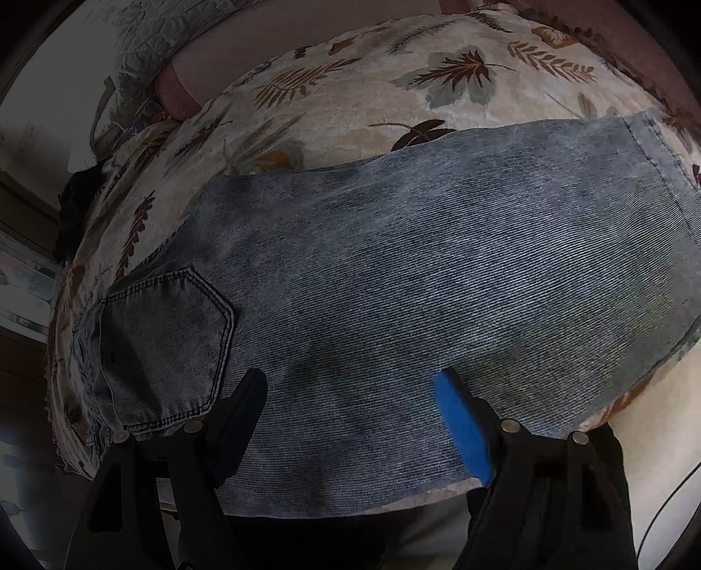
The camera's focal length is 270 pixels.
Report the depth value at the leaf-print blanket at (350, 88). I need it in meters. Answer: 0.229 meters.
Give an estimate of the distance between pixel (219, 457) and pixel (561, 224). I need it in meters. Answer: 0.178 meters.
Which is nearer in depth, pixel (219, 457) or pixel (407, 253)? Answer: Pixel (219, 457).
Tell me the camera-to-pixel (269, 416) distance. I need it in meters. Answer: 0.121 meters.
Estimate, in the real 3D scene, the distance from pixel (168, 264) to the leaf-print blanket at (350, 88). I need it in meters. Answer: 0.257 meters.
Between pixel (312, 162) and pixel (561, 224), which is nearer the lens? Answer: Pixel (561, 224).
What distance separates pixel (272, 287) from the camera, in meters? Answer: 0.141 meters.
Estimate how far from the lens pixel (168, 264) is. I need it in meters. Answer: 0.169 meters.
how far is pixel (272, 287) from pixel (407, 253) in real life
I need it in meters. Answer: 0.073 meters.
